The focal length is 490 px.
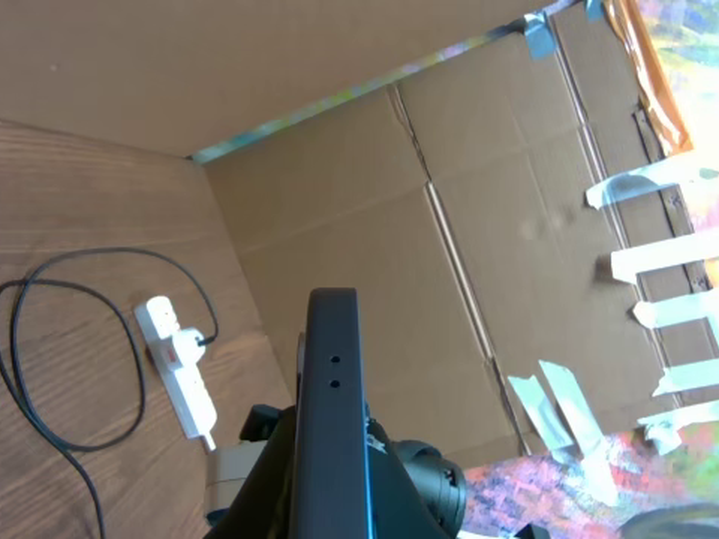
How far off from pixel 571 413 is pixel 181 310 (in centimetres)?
78.6

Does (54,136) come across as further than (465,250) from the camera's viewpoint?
No

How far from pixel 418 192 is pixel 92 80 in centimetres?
62.0

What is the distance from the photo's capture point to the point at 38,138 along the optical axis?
1.968 feet

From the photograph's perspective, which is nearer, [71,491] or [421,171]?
[71,491]

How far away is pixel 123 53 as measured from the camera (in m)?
0.53

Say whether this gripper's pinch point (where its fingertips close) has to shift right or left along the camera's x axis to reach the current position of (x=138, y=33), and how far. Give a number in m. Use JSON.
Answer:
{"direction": "left", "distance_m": 0.228}

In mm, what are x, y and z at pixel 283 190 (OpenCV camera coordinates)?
(-163, -168, 1036)

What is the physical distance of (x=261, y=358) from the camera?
1.00 meters

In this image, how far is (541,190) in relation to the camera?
0.95 meters

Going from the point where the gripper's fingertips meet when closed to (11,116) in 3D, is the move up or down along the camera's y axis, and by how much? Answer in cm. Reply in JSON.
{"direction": "up", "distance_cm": 21.6}

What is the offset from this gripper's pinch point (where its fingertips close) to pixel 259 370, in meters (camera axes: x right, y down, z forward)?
(-0.197, 0.171, 0.883)

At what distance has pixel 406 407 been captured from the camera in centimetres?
104.9

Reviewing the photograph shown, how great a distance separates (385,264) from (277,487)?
958 mm

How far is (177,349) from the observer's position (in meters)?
0.65

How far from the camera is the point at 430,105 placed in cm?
96.5

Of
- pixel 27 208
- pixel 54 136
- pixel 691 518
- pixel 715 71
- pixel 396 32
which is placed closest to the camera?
pixel 27 208

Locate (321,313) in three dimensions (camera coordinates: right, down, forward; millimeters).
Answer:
(-8, 9, 102)

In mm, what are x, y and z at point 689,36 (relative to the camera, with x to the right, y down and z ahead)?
(586, -414, 883)

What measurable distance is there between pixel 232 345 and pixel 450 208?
0.50 metres

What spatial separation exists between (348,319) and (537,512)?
3.722 ft

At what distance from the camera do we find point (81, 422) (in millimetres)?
519

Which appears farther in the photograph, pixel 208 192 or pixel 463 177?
pixel 208 192

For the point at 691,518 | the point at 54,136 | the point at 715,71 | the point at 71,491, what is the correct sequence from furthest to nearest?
the point at 691,518 > the point at 715,71 > the point at 54,136 > the point at 71,491

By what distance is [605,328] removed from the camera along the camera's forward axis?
971mm

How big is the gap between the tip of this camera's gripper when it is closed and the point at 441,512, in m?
0.24

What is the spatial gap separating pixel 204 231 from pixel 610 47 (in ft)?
2.74
